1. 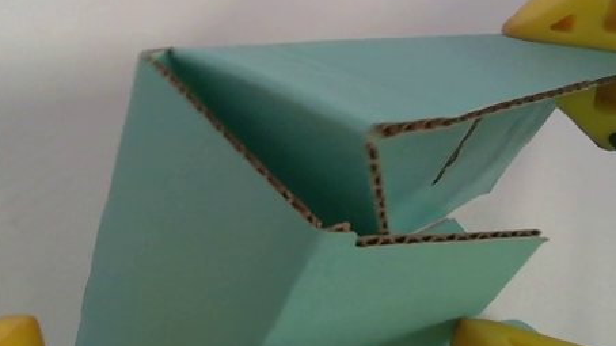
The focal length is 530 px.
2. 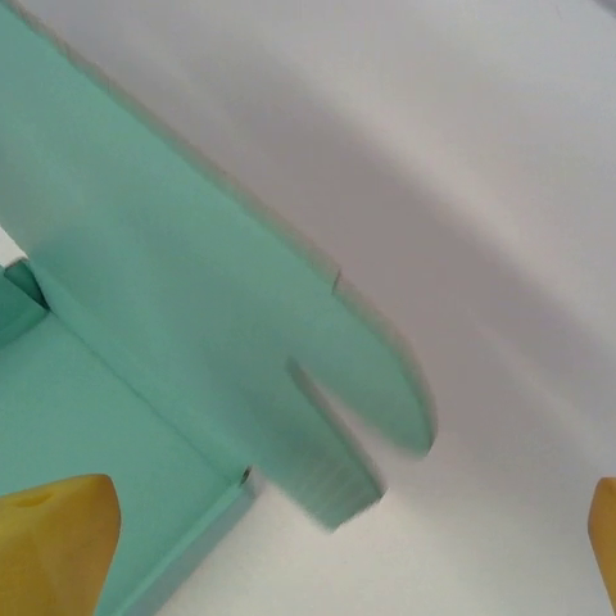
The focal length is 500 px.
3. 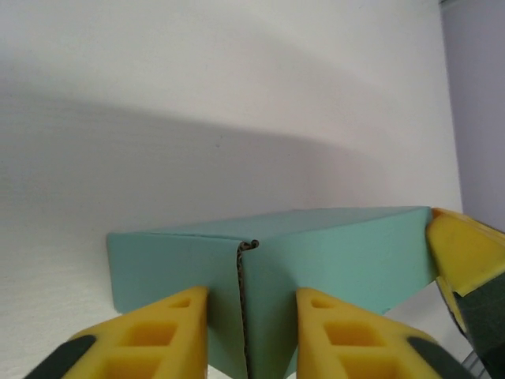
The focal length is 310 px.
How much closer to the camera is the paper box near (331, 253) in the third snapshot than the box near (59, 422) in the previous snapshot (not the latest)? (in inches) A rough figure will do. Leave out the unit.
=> 5
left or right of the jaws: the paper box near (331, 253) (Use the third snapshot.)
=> right
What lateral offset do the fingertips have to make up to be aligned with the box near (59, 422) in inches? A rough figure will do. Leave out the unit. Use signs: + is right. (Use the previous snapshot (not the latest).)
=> -6
